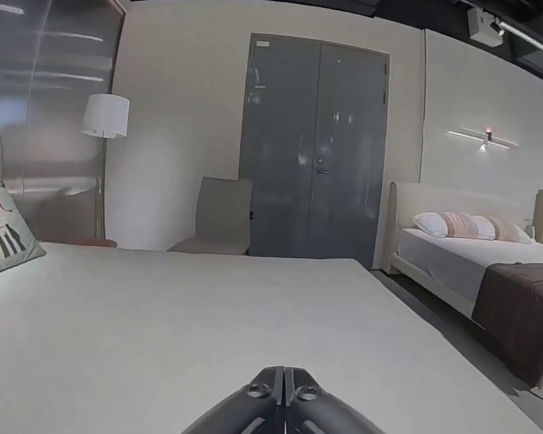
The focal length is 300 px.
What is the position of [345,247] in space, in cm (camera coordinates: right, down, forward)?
(76.5, 31.2, 304.3)

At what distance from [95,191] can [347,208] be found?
2.474 meters

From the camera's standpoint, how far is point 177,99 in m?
2.723

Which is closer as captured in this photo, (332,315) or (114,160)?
(332,315)

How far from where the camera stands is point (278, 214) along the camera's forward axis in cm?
294.0

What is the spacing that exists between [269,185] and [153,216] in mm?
1167

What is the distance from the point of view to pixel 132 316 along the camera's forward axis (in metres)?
0.692

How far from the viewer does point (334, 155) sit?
2904 millimetres

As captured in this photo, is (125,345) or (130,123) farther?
(130,123)

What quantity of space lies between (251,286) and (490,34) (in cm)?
401.2

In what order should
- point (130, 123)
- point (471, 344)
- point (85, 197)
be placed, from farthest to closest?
1. point (130, 123)
2. point (85, 197)
3. point (471, 344)

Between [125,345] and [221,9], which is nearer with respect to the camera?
[125,345]

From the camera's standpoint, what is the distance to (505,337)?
119.3 centimetres

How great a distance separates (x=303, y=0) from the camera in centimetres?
260.8

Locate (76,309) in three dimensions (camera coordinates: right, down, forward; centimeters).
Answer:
(-52.4, 23.6, 67.8)

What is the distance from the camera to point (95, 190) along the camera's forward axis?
2.562 m

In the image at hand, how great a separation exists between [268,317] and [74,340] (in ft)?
1.575

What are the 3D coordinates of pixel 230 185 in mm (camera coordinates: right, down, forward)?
(-285, -216, 2070)

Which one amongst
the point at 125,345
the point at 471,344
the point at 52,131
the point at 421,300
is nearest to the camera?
the point at 125,345

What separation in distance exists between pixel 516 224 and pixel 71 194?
461.2cm

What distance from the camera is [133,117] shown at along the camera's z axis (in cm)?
269.7

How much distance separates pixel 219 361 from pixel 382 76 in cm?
314.3

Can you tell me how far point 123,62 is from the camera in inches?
103.63
